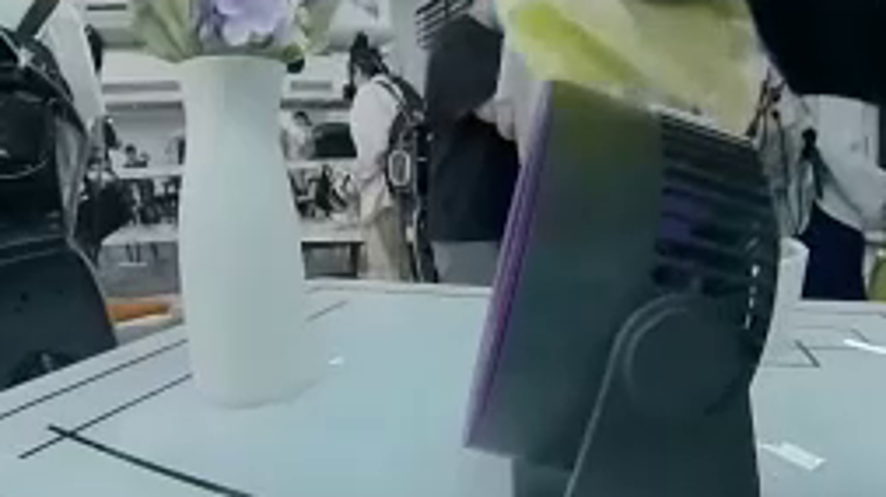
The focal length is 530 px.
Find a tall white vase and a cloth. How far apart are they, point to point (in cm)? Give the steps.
Tall white vase: at (253, 355), depth ≈ 34.4 cm
Cloth: at (586, 29), depth ≈ 13.5 cm
Gap in the image plane ≈ 23.1 cm
Depth gap = 34.4 - 13.5 = 20.9 cm
Distance = √(gap in the image plane² + depth gap²) = √(23.1² + 20.9²) = 31.2 cm
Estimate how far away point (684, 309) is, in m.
0.131
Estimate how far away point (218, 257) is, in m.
0.331
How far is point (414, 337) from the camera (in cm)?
51.0
